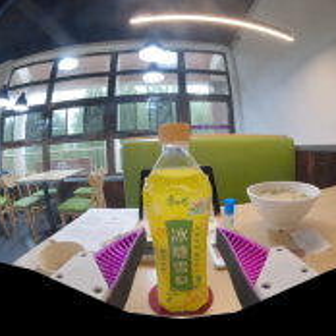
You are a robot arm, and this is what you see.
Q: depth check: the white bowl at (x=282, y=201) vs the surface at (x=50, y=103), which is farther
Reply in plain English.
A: Measured from the camera, the farther of the white bowl at (x=282, y=201) and the surface at (x=50, y=103) is the surface at (x=50, y=103).
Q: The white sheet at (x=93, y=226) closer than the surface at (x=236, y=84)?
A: yes
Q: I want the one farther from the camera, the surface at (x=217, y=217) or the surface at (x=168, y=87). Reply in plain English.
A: In this photo, of the surface at (x=217, y=217) and the surface at (x=168, y=87), the more distant one is the surface at (x=168, y=87).
